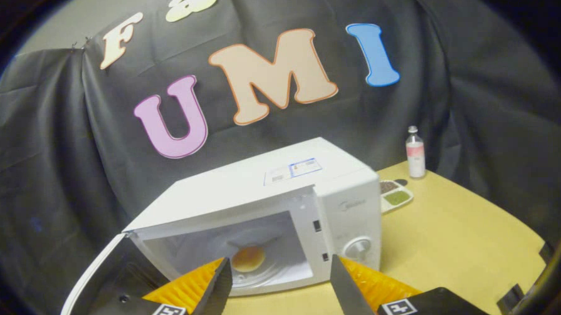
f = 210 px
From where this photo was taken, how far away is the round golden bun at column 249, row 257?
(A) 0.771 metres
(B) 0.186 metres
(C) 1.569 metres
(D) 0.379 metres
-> (D)
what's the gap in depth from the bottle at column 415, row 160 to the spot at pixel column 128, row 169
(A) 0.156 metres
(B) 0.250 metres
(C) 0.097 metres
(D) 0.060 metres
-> (C)
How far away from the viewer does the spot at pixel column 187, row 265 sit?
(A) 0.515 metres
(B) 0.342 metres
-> (B)
